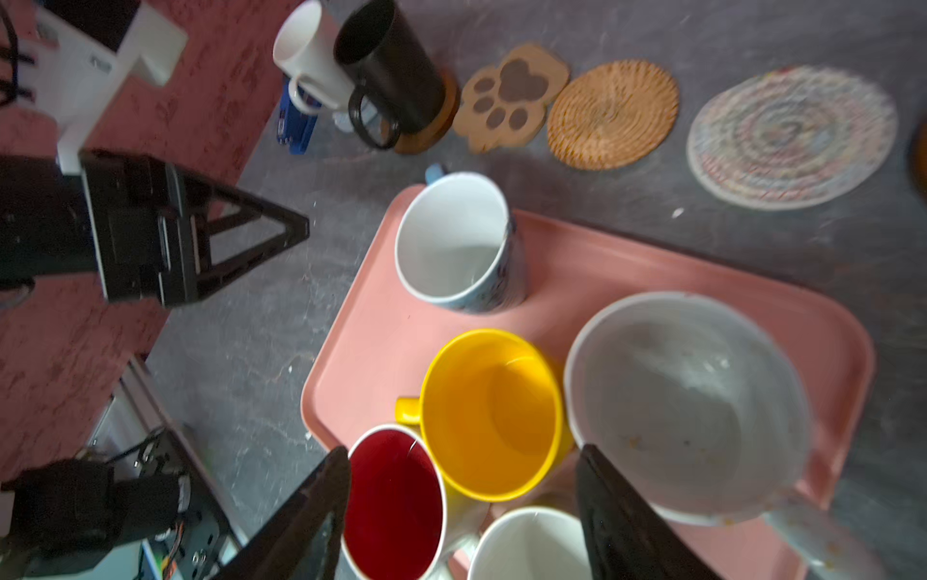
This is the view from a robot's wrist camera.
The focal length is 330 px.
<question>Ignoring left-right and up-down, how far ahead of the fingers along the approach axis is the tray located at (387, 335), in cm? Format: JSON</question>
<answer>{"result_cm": 21.6}</answer>
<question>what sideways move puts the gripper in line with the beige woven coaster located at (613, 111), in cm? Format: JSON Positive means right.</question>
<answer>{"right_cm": 14.2}</answer>
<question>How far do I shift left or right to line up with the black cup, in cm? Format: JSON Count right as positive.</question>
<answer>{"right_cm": -6.7}</answer>
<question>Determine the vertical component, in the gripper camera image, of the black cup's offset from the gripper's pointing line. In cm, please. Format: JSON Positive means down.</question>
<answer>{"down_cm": -12.8}</answer>
